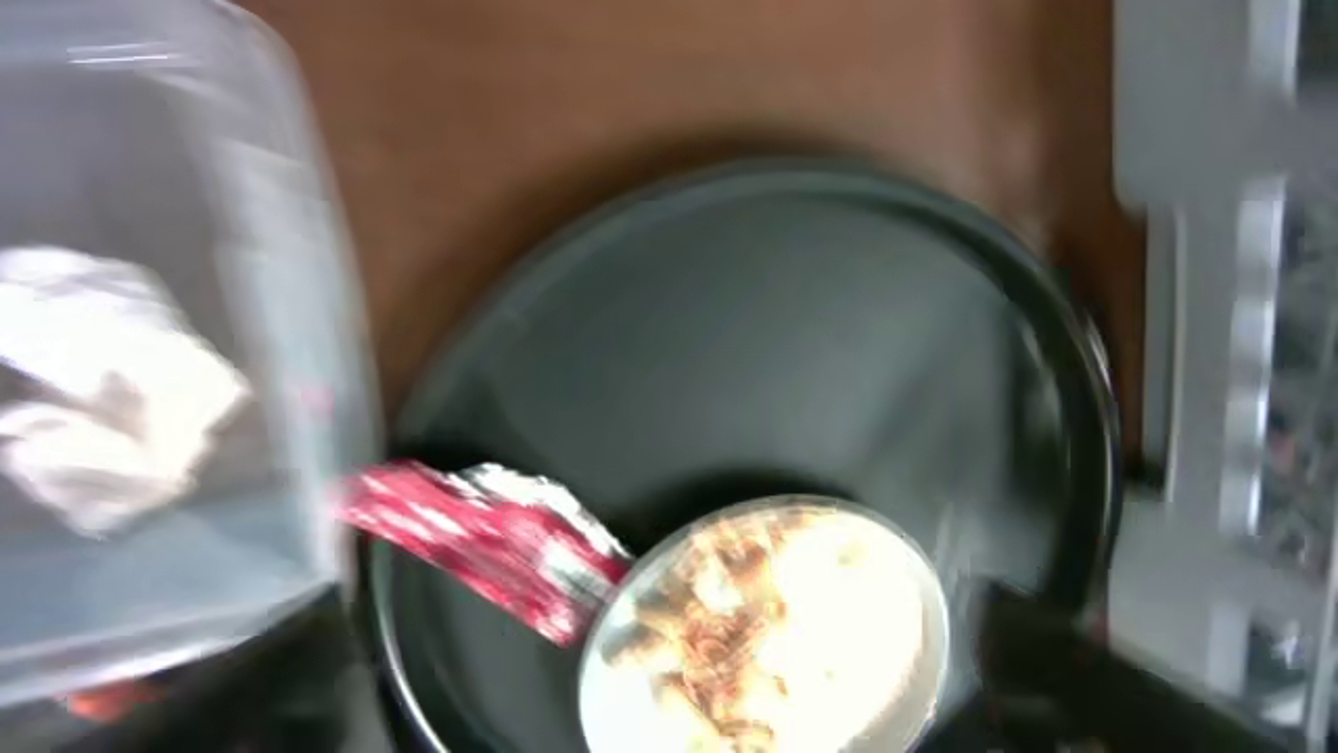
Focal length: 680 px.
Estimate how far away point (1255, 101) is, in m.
0.253
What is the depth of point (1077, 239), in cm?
32.6
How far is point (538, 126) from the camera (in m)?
0.268
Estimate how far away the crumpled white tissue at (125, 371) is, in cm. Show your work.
True size ≈ 10.4 cm
Opposite edges: (125, 264), (125, 523)
Apparent size = 523 − 264 = 259 px
Depth = focal length × true size / apparent size = 680 × 10.4 / 259 = 27.3 cm
